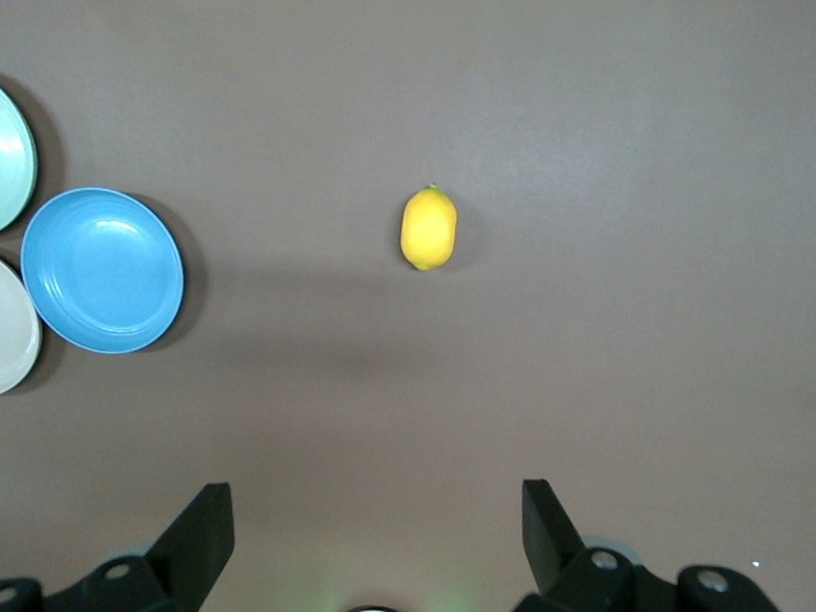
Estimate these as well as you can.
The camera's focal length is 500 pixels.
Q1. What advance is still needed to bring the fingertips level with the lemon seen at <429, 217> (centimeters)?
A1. 36 centimeters

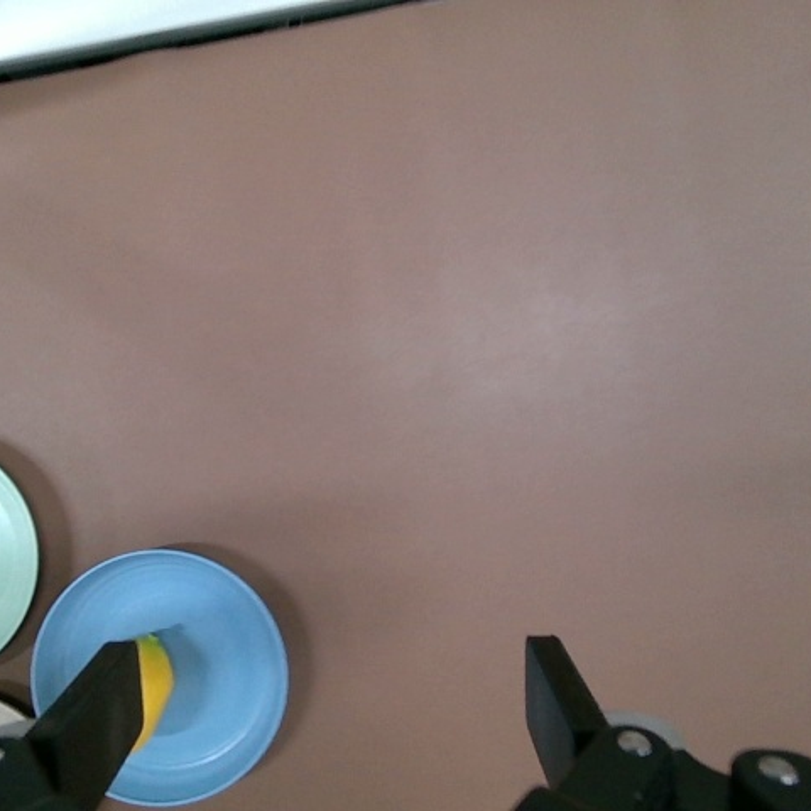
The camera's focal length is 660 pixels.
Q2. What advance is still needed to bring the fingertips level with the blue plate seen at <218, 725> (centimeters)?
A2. 33 centimeters

